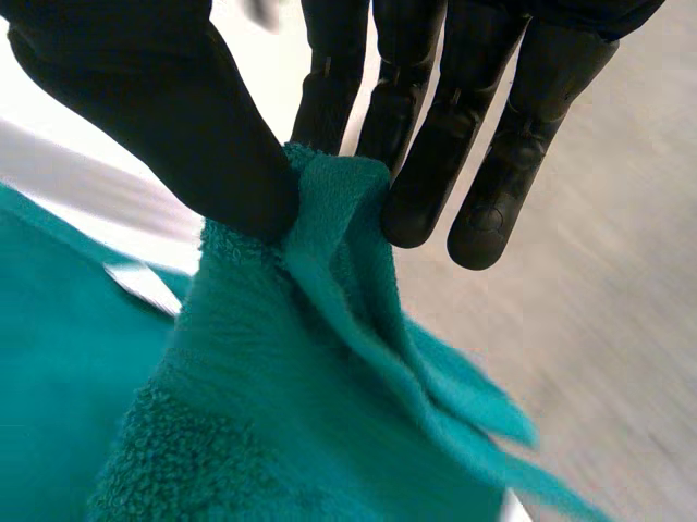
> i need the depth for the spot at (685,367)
Approximately 458 mm
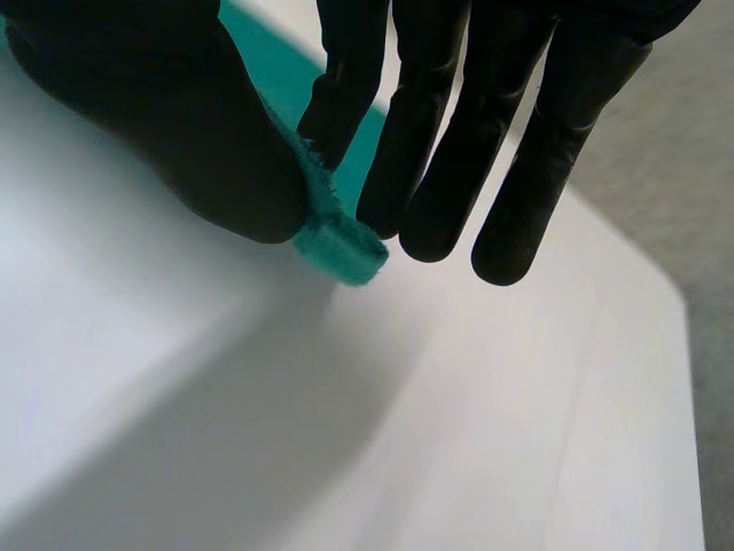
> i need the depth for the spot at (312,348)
Approximately 251 mm
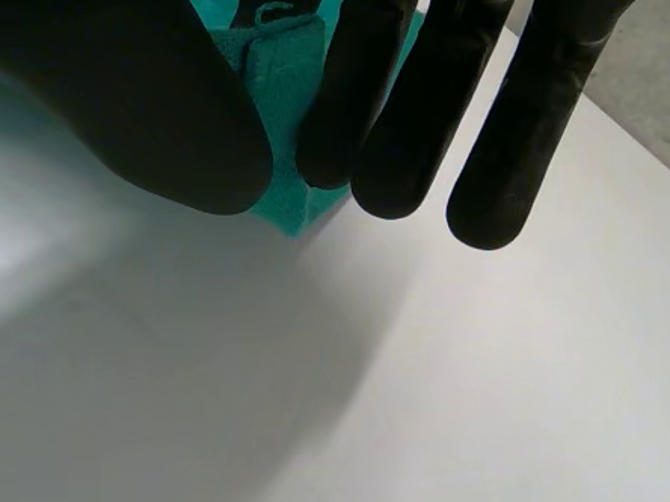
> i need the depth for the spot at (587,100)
Approximately 594 mm
